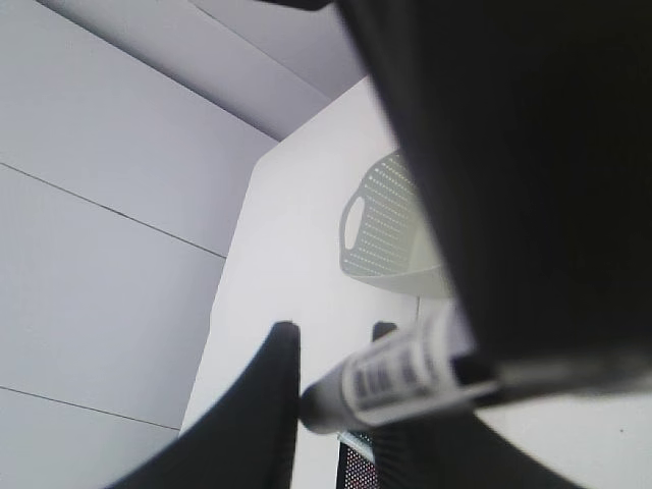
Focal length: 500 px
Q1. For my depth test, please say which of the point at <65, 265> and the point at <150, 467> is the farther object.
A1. The point at <65, 265>

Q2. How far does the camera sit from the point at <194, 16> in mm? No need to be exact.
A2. 1088 mm

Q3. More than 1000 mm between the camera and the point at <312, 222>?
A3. No

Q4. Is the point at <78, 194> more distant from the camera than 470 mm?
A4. Yes

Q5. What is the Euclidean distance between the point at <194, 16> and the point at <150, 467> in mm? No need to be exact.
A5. 1161 mm

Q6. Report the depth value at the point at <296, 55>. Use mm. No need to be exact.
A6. 1147 mm

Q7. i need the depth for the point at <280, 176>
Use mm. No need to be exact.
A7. 1032 mm

